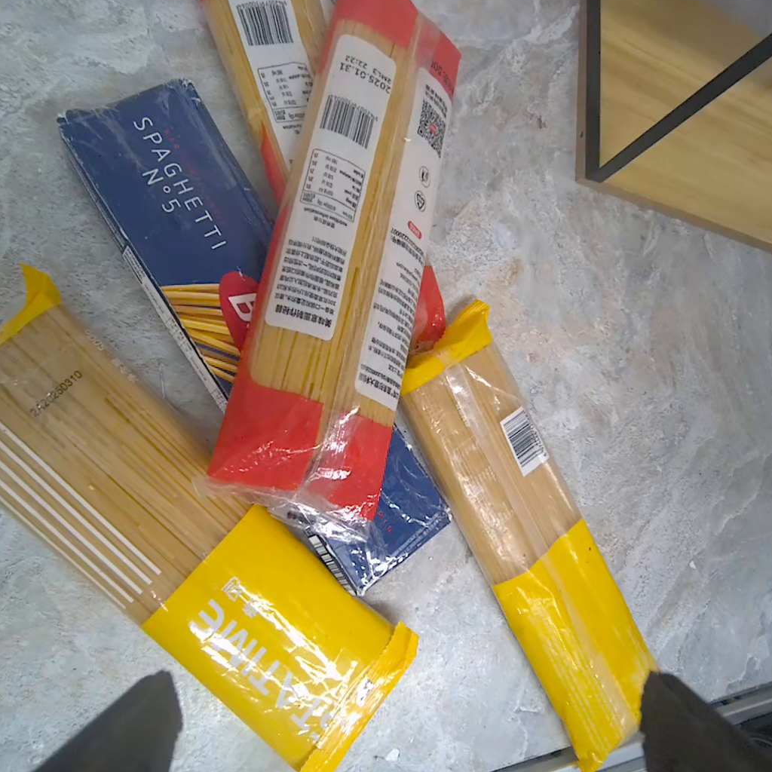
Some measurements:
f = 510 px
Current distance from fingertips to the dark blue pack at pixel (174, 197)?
roughly 24.8cm
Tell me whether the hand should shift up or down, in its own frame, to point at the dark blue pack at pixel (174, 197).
up
